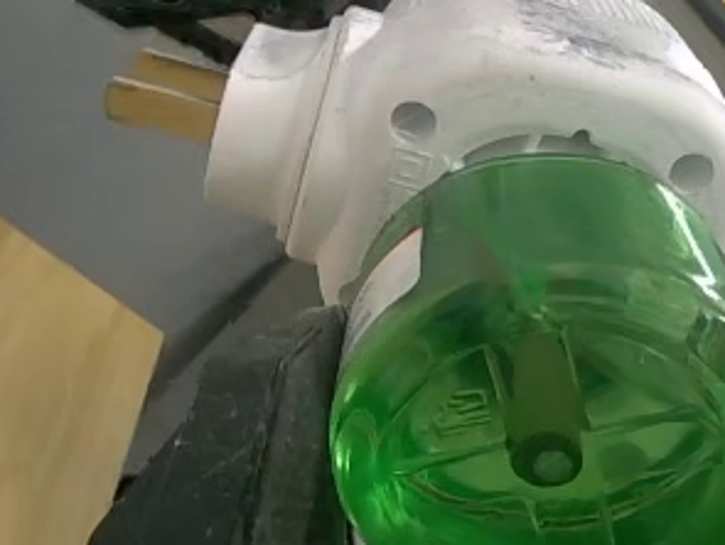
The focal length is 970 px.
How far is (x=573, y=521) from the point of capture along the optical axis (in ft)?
0.30

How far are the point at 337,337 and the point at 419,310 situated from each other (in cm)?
1.5

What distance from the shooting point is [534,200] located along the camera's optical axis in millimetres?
95

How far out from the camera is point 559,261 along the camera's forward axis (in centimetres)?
8.4

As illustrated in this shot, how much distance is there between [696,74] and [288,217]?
0.07 meters

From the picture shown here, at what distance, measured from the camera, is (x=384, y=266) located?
3.89 inches

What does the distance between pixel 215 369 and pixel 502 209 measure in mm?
31

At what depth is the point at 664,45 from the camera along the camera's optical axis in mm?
123

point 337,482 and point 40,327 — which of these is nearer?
point 337,482

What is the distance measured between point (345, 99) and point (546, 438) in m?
0.07

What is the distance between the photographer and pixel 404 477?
91 mm

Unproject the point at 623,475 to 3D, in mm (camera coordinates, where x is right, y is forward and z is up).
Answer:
(25, 90, -19)

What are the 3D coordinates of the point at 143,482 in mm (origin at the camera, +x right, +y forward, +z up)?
(-16, 74, -16)

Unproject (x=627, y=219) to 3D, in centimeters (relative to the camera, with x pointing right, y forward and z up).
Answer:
(2.6, 9.2, 0.5)

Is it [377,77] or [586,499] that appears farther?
[377,77]

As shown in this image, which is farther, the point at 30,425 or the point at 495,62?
the point at 30,425

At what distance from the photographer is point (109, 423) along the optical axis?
48.3 centimetres

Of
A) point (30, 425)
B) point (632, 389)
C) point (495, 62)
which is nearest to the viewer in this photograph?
point (632, 389)

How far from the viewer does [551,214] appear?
9.2 centimetres

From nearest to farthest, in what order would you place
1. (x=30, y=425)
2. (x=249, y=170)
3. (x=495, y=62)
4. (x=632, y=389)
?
1. (x=632, y=389)
2. (x=495, y=62)
3. (x=249, y=170)
4. (x=30, y=425)

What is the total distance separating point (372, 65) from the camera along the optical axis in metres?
0.13

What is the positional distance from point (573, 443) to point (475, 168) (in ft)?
0.10

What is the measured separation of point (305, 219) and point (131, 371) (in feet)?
1.32
